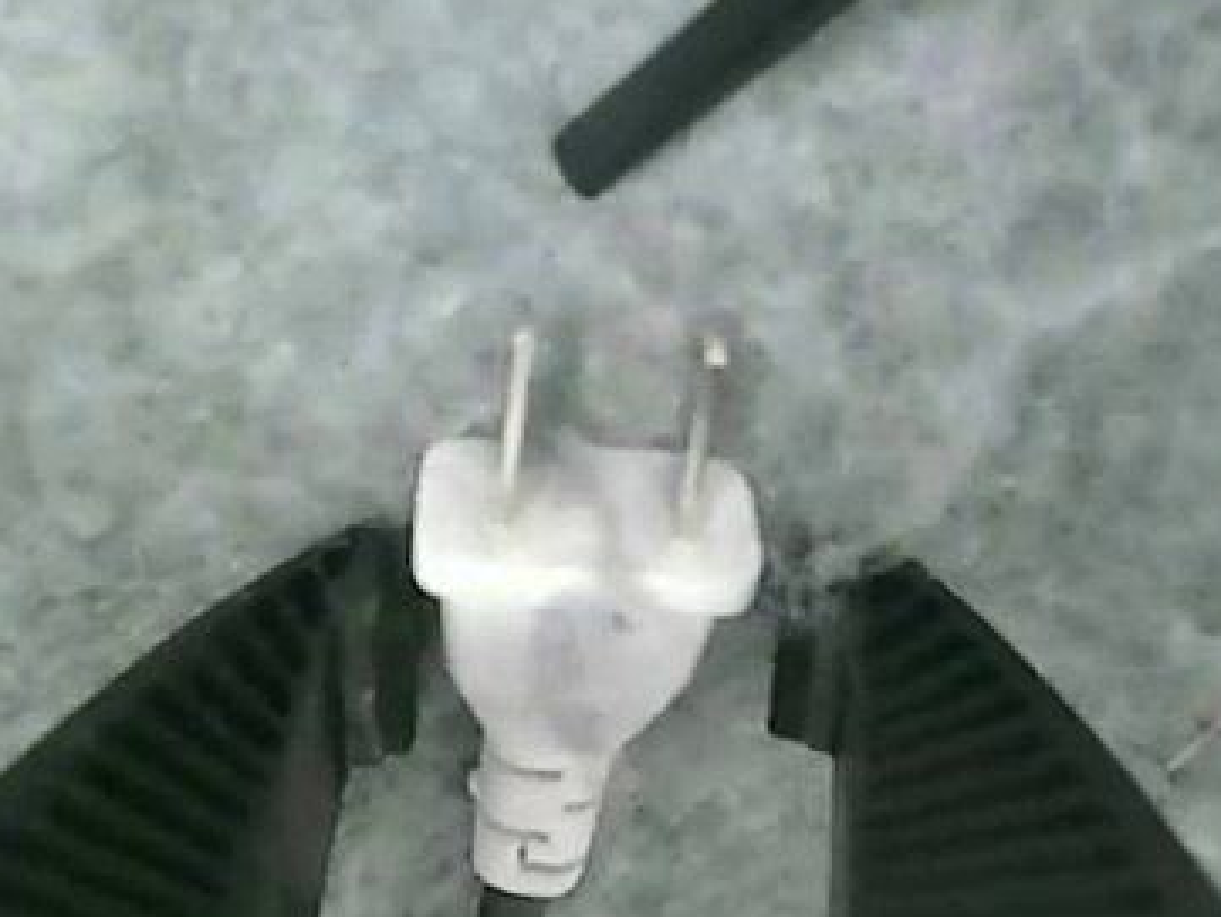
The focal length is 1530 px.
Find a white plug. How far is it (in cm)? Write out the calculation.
Pixel: (586, 570)
Endpoints: (446, 631), (758, 571)
Span in the image = √((758 - 446)² + (631 - 571)²) = 318 px
Actual span ≈ 2.3 cm
Distance from the camera = focal length × actual span / span in the image = 1530 × 2.3 / 318 = 11.1 cm
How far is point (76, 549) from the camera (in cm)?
11.5
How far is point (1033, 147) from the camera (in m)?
0.11
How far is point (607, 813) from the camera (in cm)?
13.4
